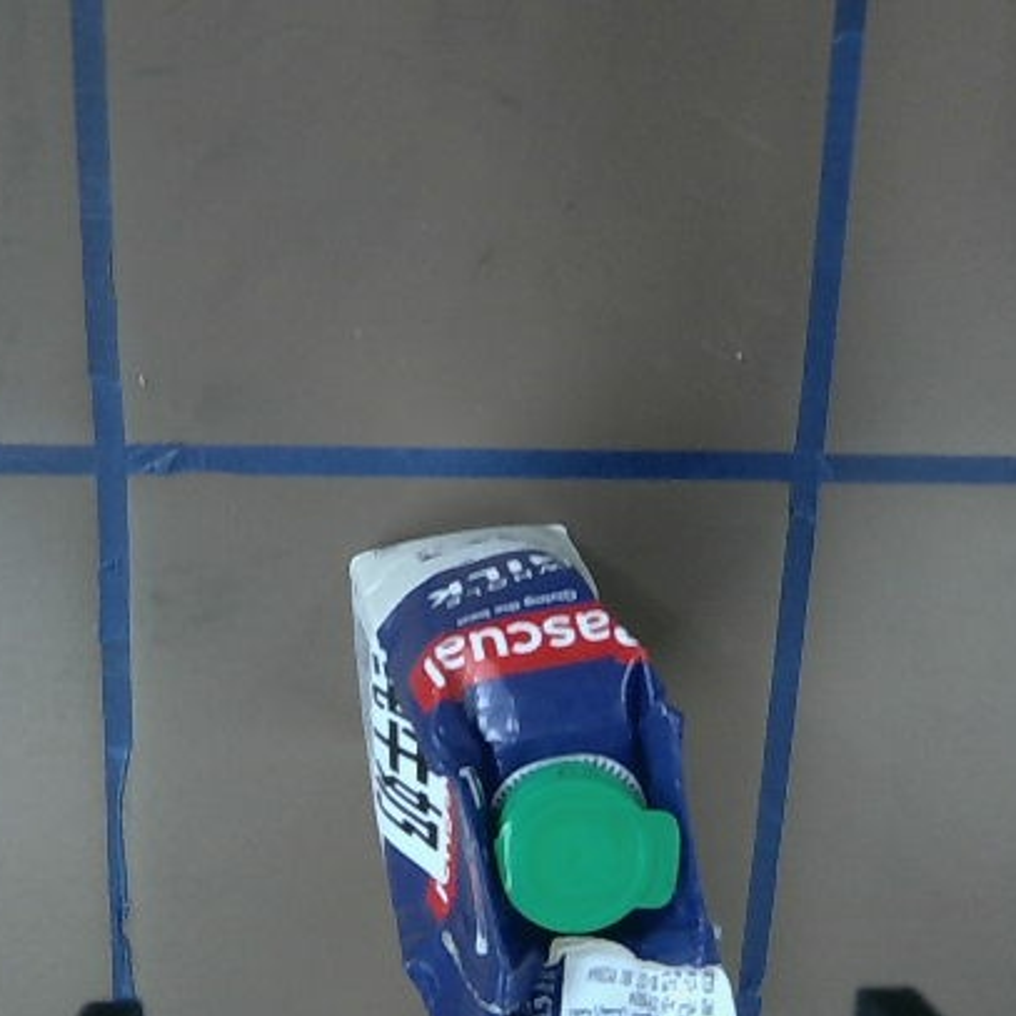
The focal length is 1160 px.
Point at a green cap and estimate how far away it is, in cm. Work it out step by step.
Pixel: (587, 854)
Endpoints: (495, 845), (677, 845)
Apparent size = 677 - 495 = 182 px
Physical size ≈ 3.4 cm
Distance = focal length × physical size / apparent size = 1160 × 3.4 / 182 = 21.7 cm
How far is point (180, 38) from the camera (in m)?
0.35
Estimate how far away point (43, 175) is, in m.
0.36
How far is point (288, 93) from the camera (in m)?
0.36
